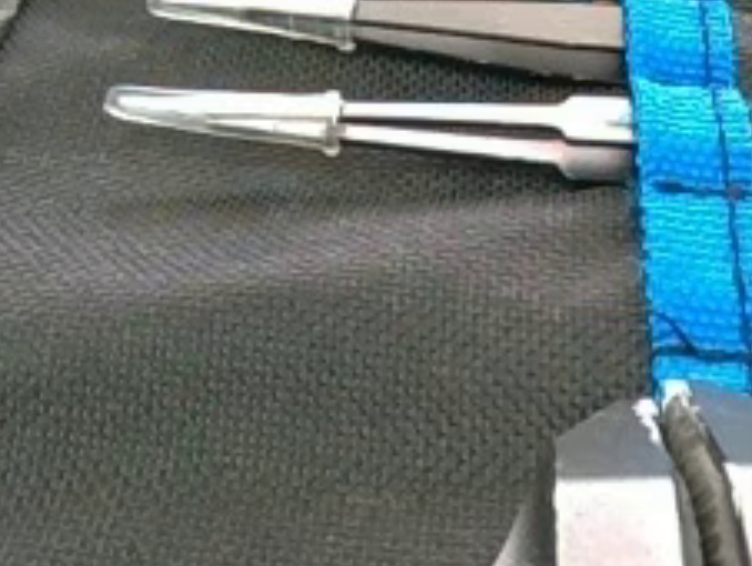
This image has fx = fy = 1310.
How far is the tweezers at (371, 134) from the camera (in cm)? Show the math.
True size: about 5.1 cm
Edges: (187, 130), (633, 140)
Size in pixels = sqrt((633 - 187)^2 + (140 - 130)^2) = 446 px
Depth = focal length * true size / size in pixels = 1310 * 5.1 / 446 = 15.0 cm
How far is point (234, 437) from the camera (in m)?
0.123
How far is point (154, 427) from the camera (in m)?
0.123
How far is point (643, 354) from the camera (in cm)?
12.8
